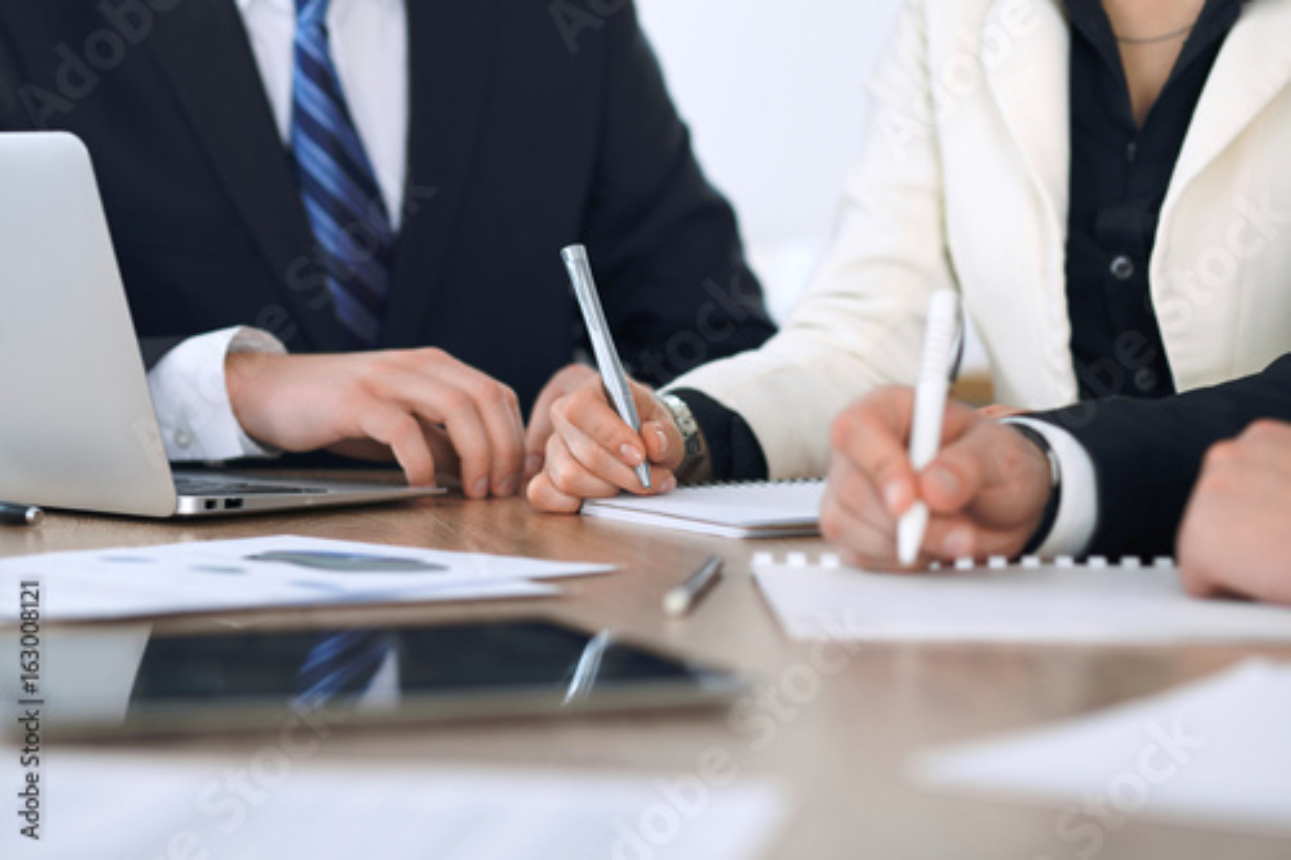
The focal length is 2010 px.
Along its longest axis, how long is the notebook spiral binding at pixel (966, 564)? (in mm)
Approximately 180 mm.
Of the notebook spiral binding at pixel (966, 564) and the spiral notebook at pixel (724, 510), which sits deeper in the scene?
Probably the spiral notebook.
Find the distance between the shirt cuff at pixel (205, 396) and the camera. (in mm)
1238 mm, roughly.
